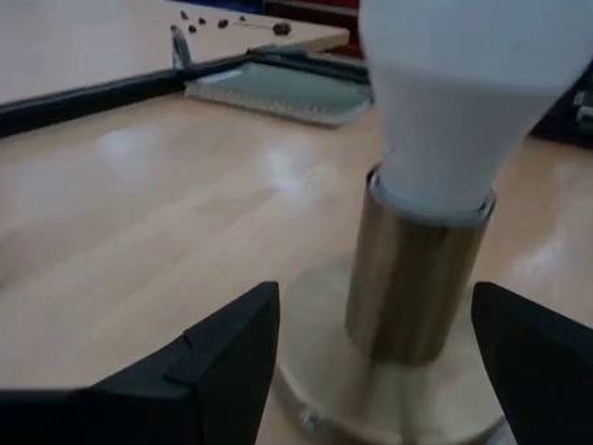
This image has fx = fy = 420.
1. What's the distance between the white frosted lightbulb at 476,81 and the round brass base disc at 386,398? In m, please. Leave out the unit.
0.104
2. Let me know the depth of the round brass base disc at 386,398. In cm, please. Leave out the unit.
13.9
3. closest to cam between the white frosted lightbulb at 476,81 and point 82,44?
white frosted lightbulb at 476,81
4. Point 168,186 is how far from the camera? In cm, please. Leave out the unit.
28.7
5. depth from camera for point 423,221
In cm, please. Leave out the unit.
12.1
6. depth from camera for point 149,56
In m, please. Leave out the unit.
0.588
